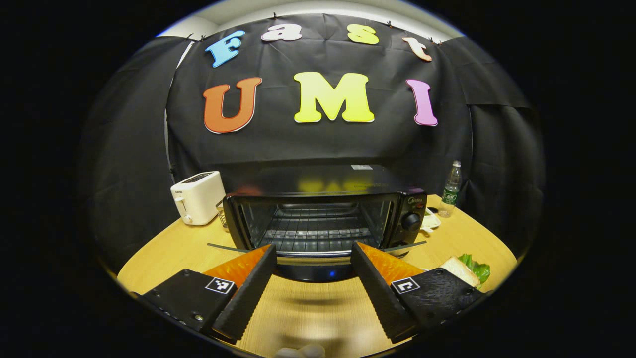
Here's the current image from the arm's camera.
Order the surface at column 412, row 197 and the surface at column 416, row 141 by distance to the camera: which is closest?
the surface at column 412, row 197
How far back from the lens is the surface at column 357, row 89, in inches?
20.5 inches
Checking: how far is the surface at column 350, row 178 from my camera right now, in inches?
10.5 inches
What's the distance to the surface at column 297, row 297 from the camera position, in inches?
7.7 inches
Which of the surface at column 223, row 144 and the surface at column 379, row 205 is at the front, depth-wise?
the surface at column 379, row 205
How far is the surface at column 350, row 178 from the surface at column 223, row 144, in inches?
21.4 inches
